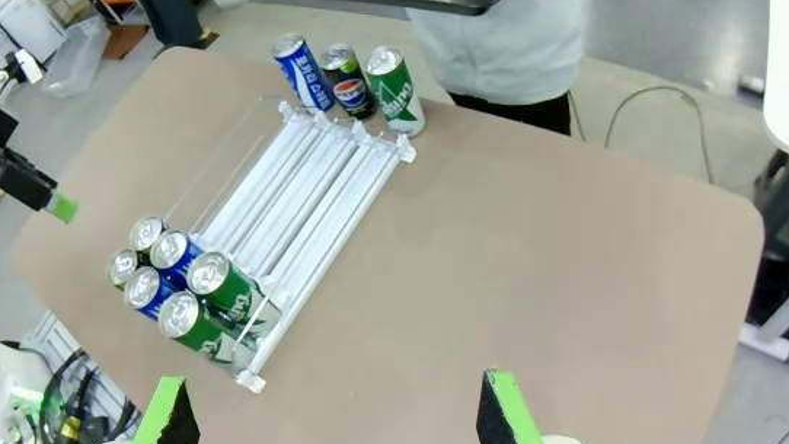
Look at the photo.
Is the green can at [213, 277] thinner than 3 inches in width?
Yes.
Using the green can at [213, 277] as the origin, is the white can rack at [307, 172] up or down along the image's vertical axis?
Up.
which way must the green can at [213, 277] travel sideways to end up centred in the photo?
Right.
